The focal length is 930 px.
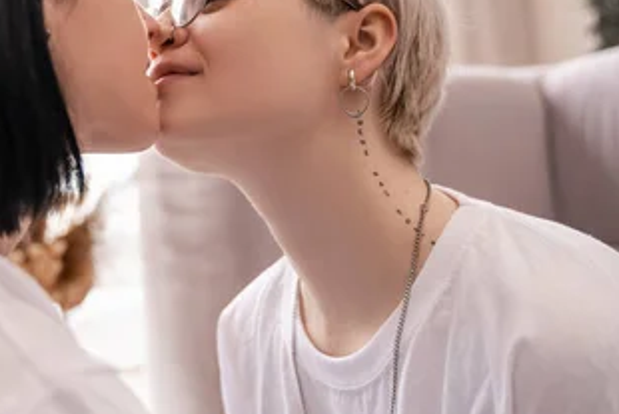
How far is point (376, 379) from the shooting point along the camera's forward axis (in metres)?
1.10

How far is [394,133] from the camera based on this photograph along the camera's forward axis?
4.06ft

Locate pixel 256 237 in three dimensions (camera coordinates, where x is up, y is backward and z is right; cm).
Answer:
(-7, -211, -12)

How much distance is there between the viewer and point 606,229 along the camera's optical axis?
2.80 m

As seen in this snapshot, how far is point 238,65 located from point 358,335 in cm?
36

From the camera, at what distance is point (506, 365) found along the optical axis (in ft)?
3.07

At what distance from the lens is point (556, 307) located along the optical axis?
952 millimetres

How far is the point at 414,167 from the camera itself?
1.25m

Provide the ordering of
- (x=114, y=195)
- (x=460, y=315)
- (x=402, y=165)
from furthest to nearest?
(x=114, y=195) > (x=402, y=165) > (x=460, y=315)

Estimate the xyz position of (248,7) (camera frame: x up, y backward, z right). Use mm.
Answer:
(249, -1146, -75)

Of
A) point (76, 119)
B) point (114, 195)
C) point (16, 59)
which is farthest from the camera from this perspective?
point (114, 195)

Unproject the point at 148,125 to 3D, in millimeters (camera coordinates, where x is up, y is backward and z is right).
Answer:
(84, -937, -164)

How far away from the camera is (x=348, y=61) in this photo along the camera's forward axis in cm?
118

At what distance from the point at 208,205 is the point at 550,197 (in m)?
1.19

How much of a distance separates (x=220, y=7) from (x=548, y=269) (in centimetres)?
50

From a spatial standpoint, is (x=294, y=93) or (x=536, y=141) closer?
(x=294, y=93)

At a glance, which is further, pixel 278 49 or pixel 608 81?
pixel 608 81

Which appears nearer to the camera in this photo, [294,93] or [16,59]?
[16,59]

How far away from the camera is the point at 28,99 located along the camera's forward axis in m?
0.61

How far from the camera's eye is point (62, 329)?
1.82 feet

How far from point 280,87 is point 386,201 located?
189 millimetres

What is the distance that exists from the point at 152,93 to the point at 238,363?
529 millimetres

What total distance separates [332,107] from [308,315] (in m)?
0.28
